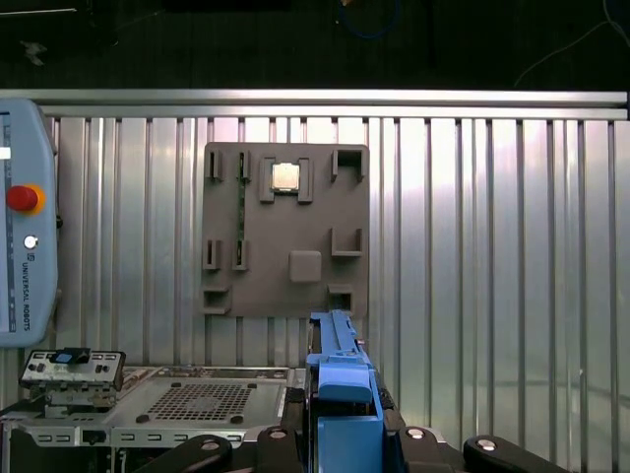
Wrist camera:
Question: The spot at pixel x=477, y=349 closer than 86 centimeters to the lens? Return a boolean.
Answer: True

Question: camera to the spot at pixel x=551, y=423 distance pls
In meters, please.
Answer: It's roughly 0.490 meters from the lens.

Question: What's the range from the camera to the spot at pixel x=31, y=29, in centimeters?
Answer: 122.8 centimeters, roughly.

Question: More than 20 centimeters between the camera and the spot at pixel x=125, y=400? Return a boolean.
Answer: True

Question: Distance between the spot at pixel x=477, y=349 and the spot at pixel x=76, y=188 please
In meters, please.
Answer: I get 0.550 meters.

